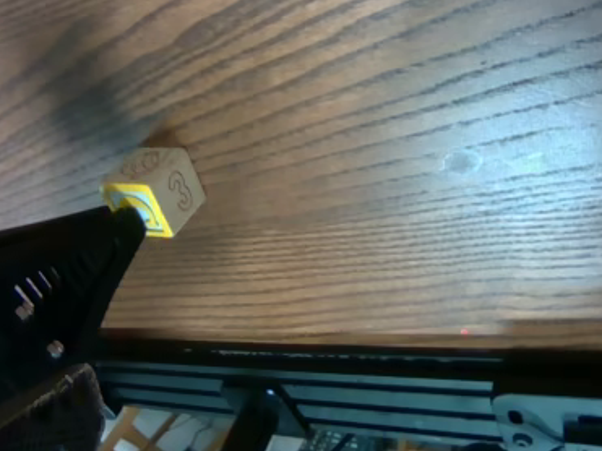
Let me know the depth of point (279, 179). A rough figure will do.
24 cm

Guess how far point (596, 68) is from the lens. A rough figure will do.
15 cm

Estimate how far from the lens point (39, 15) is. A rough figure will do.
23 cm

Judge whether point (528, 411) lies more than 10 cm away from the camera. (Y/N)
Y

